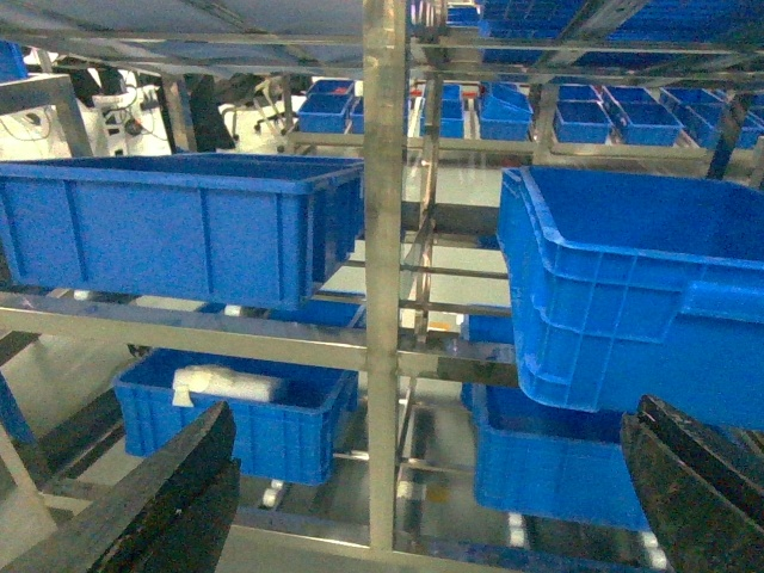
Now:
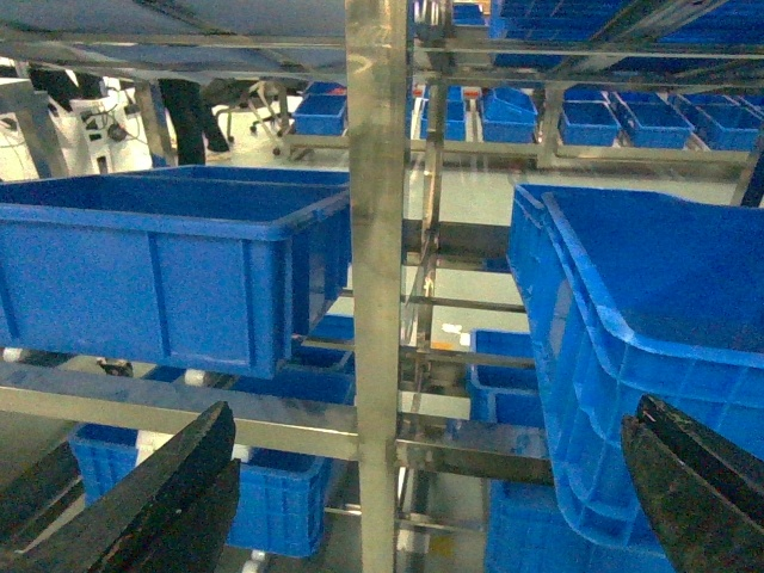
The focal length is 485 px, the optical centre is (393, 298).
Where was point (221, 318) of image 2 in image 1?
[256, 259]
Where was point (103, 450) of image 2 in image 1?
[143, 392]
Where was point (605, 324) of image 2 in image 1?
[546, 233]
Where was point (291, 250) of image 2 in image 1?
[313, 205]
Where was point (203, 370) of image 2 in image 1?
[239, 305]
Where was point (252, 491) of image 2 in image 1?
[272, 425]
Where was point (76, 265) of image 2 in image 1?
[139, 217]
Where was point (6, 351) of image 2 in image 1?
[76, 293]
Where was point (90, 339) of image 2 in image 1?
[148, 280]
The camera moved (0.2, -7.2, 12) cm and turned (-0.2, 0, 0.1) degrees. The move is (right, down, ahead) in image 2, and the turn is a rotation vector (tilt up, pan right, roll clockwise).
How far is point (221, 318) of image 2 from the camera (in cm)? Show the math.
Same point in image 1: (256, 259)
Lens distortion: small
Without the rotation = (256, 259) rotated by (0.2, 0, -0.1) degrees = (256, 258)
Disparity in y = 258 - 318 = -60 px
Pixels from centre = 258 - 298 = -40 px
Depth = (focal length * move down - pixels from centre * move ahead) / disparity = (485 * (-7.2) - (-40) * 12) / (-60) = (-3492 - (-480)) / (-60) = -3012 / (-60) = 50.2 cm
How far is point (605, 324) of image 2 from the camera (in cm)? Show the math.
Same point in image 1: (546, 233)
Lens distortion: small
Without the rotation = (546, 233) rotated by (0.2, 0, -0.1) degrees = (546, 231)
Disparity in y = 231 - 324 = -93 px
Pixels from centre = 231 - 298 = -67 px
Depth = (focal length * move down - pixels from centre * move ahead) / disparity = (485 * (-7.2) - (-67) * 12) / (-93) = (-3492 - (-804)) / (-93) = -2688 / (-93) = 28.9 cm
